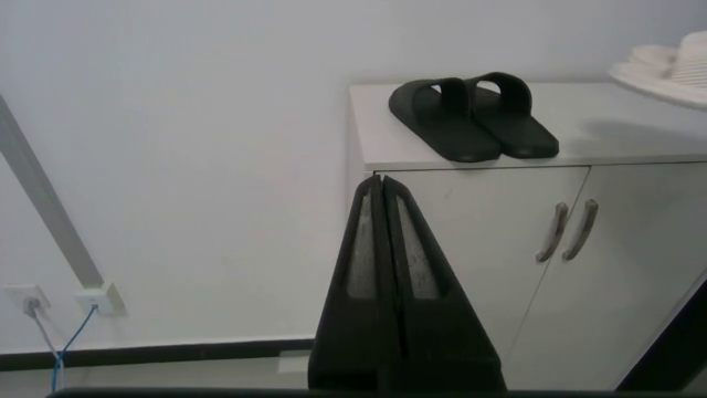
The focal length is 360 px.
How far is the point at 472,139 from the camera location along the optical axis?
0.37 meters

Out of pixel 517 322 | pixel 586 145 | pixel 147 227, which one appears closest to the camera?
pixel 586 145

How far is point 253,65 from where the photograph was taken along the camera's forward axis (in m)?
0.55

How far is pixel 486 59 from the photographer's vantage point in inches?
22.86

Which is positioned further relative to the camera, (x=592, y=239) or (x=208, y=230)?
(x=208, y=230)

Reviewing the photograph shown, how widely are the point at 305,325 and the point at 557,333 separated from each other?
0.56 m

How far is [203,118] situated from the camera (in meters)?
0.59

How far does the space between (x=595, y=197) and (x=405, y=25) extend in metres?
0.35

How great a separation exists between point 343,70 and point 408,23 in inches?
4.68

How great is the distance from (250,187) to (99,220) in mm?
296

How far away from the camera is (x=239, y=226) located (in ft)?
2.31

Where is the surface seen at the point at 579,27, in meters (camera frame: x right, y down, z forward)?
(0.364, -0.279, 0.568)

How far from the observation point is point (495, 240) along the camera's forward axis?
1.393ft

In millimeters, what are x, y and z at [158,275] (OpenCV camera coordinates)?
(-409, 156, 763)

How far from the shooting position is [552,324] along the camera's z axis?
537 millimetres

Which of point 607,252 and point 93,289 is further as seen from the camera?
point 93,289

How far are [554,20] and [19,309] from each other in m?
1.19

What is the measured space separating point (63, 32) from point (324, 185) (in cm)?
44.3

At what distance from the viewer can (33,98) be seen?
550mm

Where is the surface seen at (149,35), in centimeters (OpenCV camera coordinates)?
(-29.1, -24.0, 51.7)

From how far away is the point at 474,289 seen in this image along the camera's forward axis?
47.5 cm

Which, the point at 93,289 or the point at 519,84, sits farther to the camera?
the point at 93,289

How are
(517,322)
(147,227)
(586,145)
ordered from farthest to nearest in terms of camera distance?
(147,227) > (517,322) > (586,145)
